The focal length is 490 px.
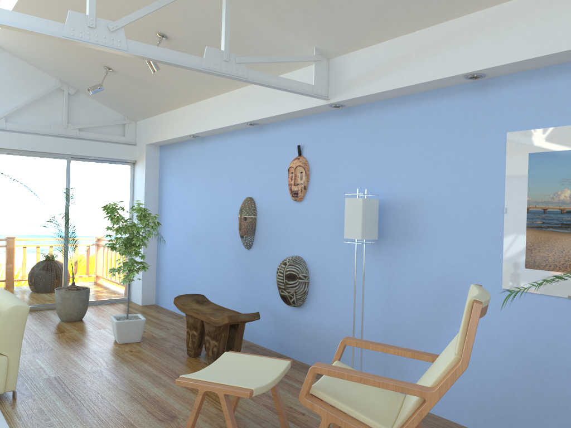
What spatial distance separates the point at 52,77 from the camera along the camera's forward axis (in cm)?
635

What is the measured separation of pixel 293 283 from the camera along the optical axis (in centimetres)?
431

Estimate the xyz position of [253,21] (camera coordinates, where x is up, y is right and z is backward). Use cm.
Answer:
(146, -24, -375)

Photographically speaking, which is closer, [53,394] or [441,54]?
[441,54]

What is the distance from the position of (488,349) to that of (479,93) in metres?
1.60

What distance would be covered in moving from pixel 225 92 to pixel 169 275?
8.76 feet

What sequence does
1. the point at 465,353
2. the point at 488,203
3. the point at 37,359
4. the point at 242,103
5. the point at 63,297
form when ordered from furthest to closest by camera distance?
1. the point at 63,297
2. the point at 242,103
3. the point at 37,359
4. the point at 488,203
5. the point at 465,353

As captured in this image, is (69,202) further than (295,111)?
Yes

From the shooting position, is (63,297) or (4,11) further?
(63,297)

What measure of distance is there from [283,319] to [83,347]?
1.90 meters

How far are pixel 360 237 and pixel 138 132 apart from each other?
4479mm

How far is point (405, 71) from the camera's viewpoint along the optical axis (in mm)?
3326

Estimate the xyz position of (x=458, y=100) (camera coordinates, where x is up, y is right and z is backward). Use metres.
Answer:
(0.74, 1.13, -3.24)

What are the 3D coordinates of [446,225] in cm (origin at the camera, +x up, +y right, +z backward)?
(-8, 107, -328)

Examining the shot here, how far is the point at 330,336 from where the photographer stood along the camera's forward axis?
4121 mm

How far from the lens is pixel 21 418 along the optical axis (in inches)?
121

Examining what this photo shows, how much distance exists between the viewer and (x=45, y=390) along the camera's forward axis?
3.55 meters

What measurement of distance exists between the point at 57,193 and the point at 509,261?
5.53 m

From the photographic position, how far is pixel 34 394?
3.47 metres

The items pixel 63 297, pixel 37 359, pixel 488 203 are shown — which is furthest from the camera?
pixel 63 297

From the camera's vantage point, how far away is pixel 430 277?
3.37 m

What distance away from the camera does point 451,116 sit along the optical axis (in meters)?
3.27

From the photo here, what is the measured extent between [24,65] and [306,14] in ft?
14.3
